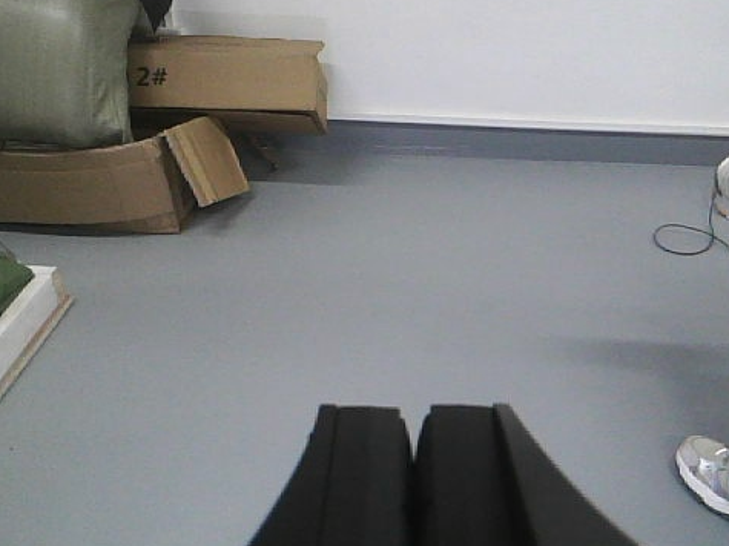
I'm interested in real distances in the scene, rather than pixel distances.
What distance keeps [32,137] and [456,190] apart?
110.7 centimetres

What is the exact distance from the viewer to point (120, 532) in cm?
122.7

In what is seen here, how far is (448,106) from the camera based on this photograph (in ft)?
7.644

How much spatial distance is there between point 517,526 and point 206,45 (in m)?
2.210

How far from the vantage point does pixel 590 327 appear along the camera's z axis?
5.388 ft

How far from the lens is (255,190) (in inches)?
87.79

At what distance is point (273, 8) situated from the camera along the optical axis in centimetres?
222.5

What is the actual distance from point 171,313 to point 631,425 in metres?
0.993

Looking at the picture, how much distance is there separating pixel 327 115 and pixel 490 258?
804 millimetres

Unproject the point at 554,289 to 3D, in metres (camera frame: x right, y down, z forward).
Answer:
(0.448, 0.038, 1.769)

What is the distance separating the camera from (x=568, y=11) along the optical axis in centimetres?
211.1

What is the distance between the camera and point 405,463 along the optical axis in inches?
4.13

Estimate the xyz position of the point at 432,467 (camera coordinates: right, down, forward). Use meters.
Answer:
(0.009, 0.026, 0.103)

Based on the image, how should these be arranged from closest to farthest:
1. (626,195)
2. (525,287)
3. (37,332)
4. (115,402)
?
(115,402) → (37,332) → (525,287) → (626,195)

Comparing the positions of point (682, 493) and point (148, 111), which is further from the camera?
point (148, 111)

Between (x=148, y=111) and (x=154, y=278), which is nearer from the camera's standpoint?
(x=154, y=278)

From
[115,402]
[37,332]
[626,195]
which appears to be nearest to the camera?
[115,402]

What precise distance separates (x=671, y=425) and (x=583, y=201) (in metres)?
0.902

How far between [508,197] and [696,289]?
1.982ft

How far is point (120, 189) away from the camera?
6.281ft

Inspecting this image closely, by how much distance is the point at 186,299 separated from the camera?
5.780 feet

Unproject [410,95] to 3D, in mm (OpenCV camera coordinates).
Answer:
(141, -545, 2327)
